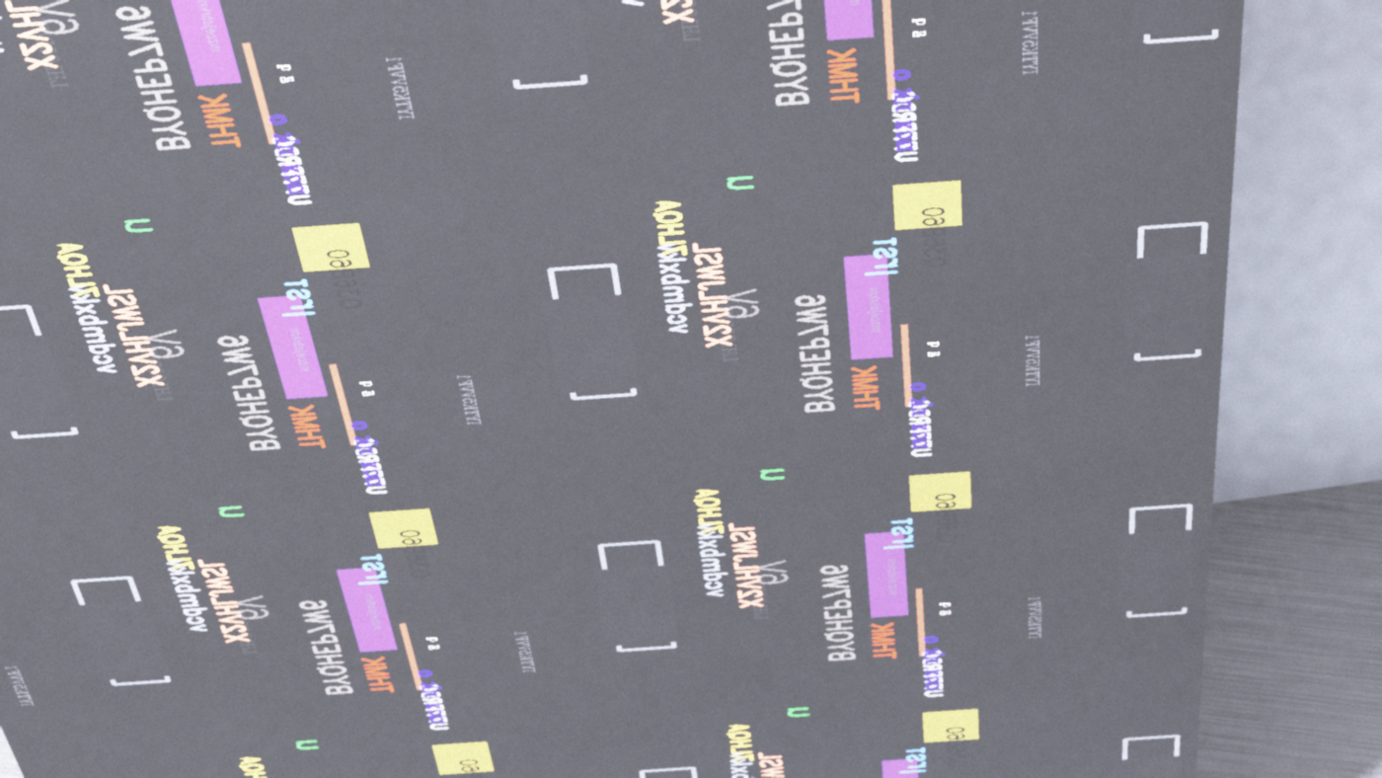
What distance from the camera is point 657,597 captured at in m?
0.68

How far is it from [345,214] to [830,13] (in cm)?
7.3

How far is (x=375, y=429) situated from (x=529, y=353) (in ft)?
0.09

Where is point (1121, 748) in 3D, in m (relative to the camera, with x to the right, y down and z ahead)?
(0.068, 0.057, 0.729)

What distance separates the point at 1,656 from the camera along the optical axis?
68.6cm

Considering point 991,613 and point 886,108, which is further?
point 991,613

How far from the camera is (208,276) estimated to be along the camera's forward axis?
0.60m

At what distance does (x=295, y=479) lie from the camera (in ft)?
2.11

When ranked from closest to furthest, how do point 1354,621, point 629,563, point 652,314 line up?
point 652,314 < point 629,563 < point 1354,621

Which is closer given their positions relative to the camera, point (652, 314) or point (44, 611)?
point (652, 314)

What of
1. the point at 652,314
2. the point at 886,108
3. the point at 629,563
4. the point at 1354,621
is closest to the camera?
the point at 886,108

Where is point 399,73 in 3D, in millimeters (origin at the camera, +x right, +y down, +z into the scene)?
(-35, -38, 557)

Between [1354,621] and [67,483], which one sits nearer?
[67,483]

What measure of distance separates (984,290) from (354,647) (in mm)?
131

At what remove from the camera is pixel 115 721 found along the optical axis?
2.317 ft

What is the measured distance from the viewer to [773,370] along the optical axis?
2.041 feet

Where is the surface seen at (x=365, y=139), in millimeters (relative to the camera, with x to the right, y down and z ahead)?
(-40, -31, 569)

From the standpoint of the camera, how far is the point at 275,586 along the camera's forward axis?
670 mm

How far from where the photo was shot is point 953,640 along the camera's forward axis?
2.277 ft

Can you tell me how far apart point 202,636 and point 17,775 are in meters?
0.14

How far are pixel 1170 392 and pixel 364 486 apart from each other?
0.11 m

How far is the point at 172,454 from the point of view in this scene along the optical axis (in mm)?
635

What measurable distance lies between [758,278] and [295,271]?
6.0 centimetres
